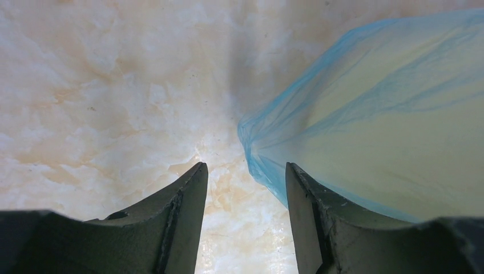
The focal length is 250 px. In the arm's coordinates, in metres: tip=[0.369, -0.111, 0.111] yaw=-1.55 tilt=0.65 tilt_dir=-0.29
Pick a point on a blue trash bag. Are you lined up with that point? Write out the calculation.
Blue trash bag: at (375, 120)
Spot straight below the gripper: (224, 133)
Error right in the picture ≈ 0.163 m
Error up in the picture ≈ 0.008 m
Picture right, in the arm's axes = (cos(yaw), sin(yaw)) = (cos(-1.55), sin(-1.55)) = (0.021, -1.000)
Picture up, in the arm's axes = (-sin(yaw), cos(yaw)) = (1.000, 0.021)
Move = error right × picture right + error up × picture up = 0.163 × (0.021, -1.000) + 0.008 × (1.000, 0.021) = (0.011, -0.163) m
New position = tip + move = (0.369, -0.111) + (0.011, -0.163) = (0.380, -0.274) m
Distance to move = √(0.011² + (-0.163)²) = 0.163 m
Lined up (within 0.02 m)? 0.163 ≥ 0.02, so no
